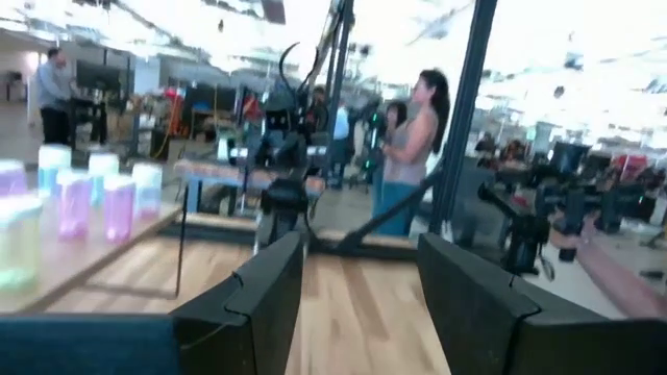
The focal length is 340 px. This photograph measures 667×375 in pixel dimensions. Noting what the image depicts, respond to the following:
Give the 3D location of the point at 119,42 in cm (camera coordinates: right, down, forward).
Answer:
(-262.9, -180.1, 405.8)

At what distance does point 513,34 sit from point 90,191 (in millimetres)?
4472

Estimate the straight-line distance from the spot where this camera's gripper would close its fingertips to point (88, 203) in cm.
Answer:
34.1

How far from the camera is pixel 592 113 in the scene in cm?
389.8

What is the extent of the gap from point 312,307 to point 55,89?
4489 mm

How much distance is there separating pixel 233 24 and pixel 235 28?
0.159 feet

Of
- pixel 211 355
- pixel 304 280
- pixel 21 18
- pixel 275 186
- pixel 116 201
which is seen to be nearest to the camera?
pixel 211 355

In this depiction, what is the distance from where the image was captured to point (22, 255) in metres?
0.235

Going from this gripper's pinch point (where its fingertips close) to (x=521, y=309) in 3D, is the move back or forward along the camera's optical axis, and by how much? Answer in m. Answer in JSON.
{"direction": "back", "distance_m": 0.049}

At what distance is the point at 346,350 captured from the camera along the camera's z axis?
0.450 metres

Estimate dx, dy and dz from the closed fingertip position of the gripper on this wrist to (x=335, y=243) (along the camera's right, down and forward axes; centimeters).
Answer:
(-1.2, 10.3, 67.2)

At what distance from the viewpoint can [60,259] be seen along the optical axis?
280 millimetres

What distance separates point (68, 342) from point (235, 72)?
4594mm

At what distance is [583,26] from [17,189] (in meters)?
4.849

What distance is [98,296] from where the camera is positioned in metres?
0.481

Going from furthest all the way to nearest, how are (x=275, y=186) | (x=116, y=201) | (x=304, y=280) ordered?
(x=275, y=186) → (x=304, y=280) → (x=116, y=201)

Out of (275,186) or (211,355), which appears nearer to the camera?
(211,355)

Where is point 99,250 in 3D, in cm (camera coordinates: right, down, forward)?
(-21.8, 5.6, 30.8)

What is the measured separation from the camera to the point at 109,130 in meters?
4.245

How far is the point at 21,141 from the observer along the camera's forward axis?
4.510 meters

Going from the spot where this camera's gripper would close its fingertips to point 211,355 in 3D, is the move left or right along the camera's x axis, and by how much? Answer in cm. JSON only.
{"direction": "left", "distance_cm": 2.6}

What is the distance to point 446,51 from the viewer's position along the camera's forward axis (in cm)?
411.1

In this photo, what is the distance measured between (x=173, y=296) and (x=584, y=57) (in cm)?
473.7

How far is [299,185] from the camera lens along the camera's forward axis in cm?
74.4

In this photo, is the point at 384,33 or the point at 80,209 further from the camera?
the point at 384,33

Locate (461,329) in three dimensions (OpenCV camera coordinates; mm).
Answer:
(30, 33, 79)

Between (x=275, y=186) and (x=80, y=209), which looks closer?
(x=80, y=209)
